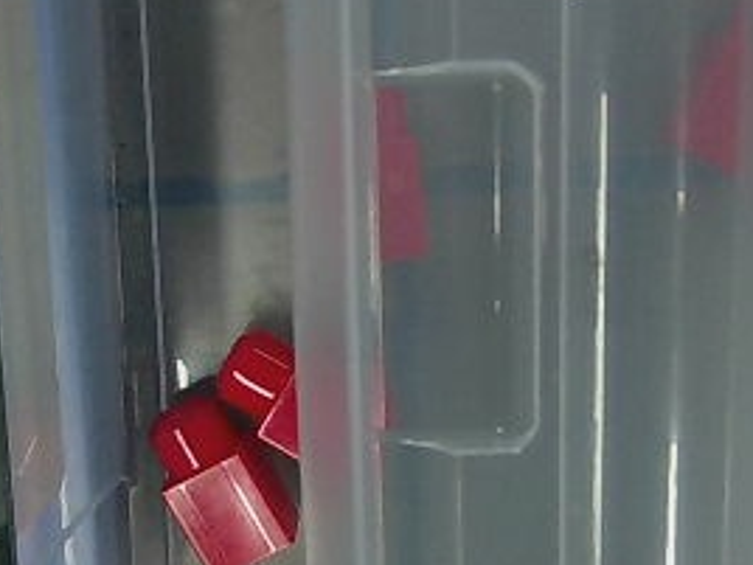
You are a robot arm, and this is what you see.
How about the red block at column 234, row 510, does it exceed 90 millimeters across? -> nope
